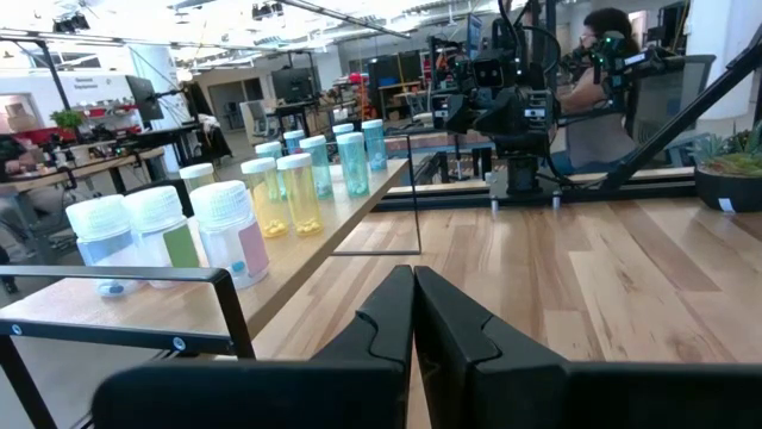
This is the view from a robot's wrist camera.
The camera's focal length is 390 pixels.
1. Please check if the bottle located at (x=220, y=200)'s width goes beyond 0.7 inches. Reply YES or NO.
YES
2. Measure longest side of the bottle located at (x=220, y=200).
about 2.5 inches
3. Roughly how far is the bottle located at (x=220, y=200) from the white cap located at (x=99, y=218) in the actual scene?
about 3.2 inches
